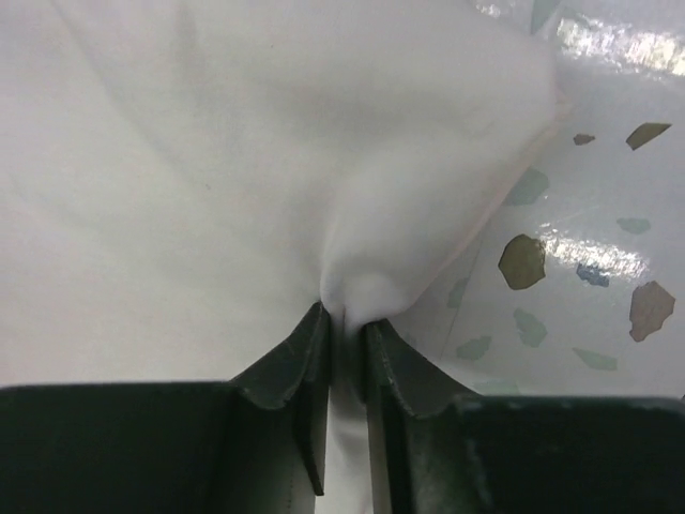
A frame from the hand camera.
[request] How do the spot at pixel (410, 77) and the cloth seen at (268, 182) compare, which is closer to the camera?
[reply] The spot at pixel (410, 77)
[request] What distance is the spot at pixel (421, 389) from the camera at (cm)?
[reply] Roughly 7.5cm
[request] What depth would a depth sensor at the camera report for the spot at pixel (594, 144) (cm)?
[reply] Roughly 11.6cm
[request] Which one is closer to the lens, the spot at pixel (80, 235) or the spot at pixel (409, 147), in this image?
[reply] The spot at pixel (409, 147)
